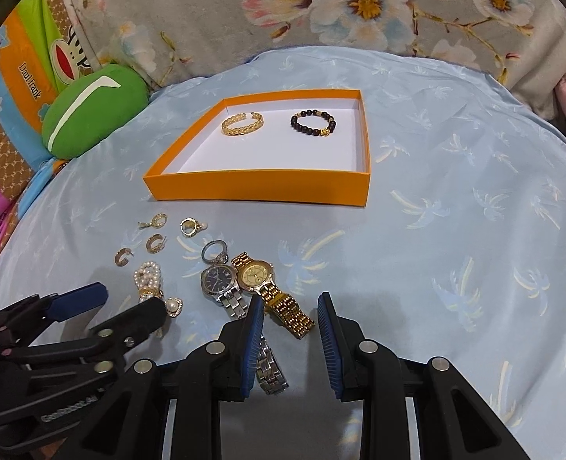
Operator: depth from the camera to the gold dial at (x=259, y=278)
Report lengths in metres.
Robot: 0.145
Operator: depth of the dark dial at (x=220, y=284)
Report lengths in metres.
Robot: 0.145
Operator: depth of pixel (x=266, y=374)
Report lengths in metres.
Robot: 0.106
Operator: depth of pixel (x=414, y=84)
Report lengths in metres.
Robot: 0.317
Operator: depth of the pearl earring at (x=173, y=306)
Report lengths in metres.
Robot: 0.142
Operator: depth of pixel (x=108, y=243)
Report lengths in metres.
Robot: 0.201
